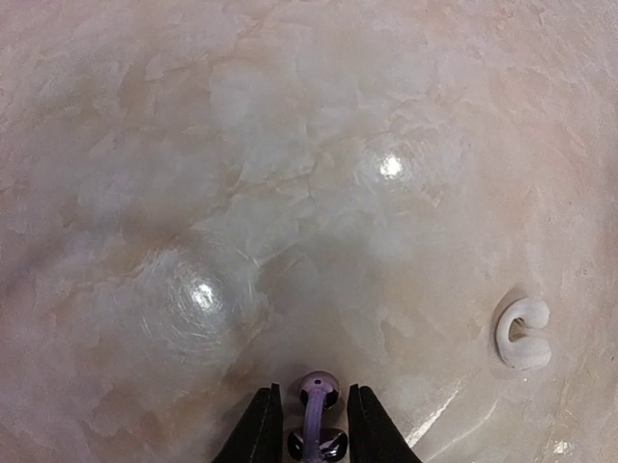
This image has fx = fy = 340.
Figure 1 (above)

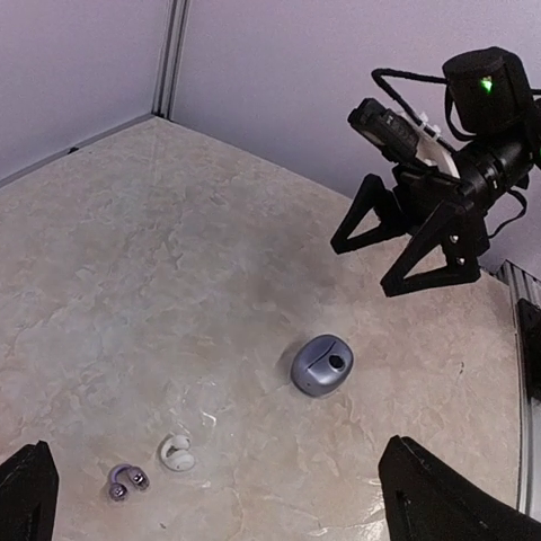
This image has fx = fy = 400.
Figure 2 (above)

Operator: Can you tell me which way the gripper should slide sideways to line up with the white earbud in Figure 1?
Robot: right
